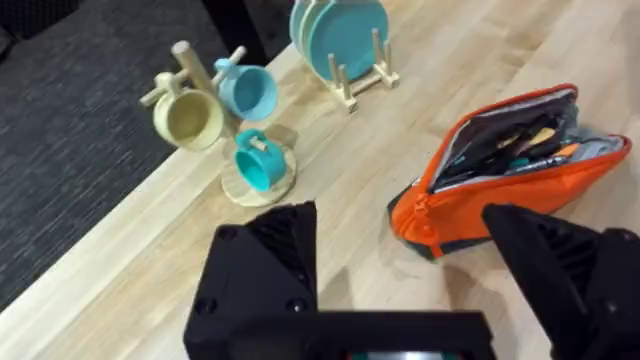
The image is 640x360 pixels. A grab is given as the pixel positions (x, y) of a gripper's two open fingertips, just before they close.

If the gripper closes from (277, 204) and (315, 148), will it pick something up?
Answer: No

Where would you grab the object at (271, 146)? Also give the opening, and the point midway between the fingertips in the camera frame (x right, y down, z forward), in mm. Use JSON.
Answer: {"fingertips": [[233, 168], [287, 140]], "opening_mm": 67, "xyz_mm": [-62, -32, 401]}

